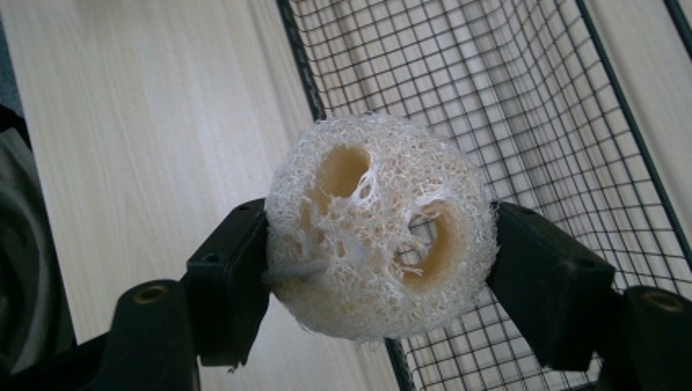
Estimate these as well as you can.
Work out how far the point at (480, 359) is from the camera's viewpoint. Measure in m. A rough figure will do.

That's 0.24 meters.

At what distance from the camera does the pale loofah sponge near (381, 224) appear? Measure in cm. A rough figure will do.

I'd estimate 8 centimeters.

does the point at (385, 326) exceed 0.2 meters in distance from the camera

No

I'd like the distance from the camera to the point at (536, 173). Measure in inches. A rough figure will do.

Somewhere near 10 inches.

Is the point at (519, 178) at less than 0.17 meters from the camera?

No

